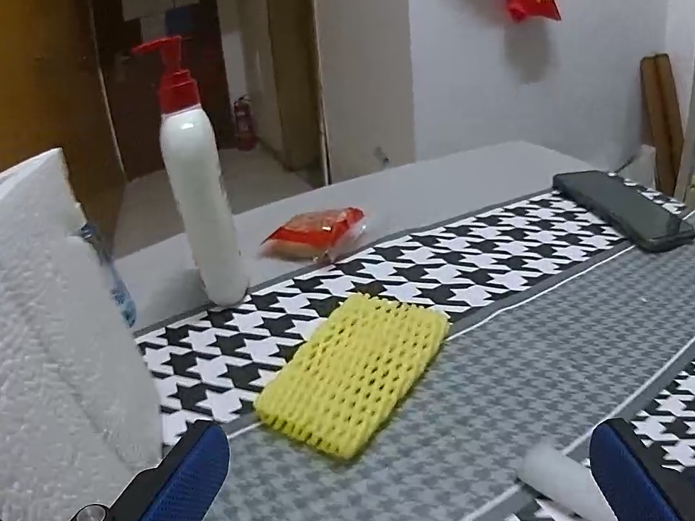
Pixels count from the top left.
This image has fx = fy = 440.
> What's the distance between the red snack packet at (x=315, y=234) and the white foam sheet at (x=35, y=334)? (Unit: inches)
around 10.2in
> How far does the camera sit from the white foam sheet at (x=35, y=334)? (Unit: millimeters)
around 101mm
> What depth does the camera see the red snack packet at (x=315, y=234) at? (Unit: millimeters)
around 348mm
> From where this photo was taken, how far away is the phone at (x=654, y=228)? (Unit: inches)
around 13.9in
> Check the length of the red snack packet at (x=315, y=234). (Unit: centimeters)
around 8.7cm
